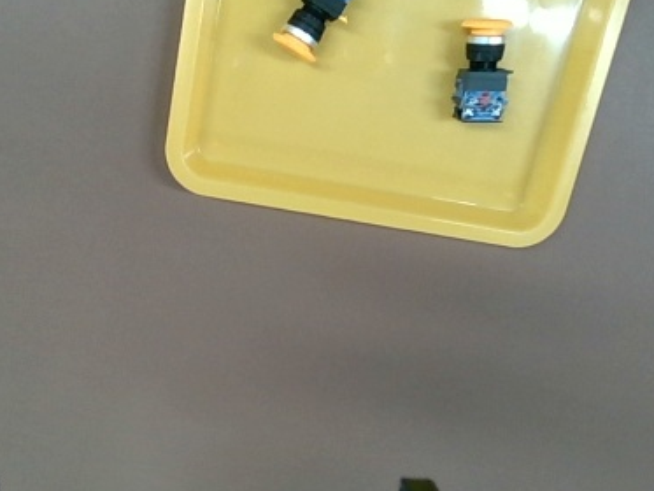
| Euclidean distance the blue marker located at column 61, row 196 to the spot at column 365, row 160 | blue marker not found |
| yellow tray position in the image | column 195, row 53 |
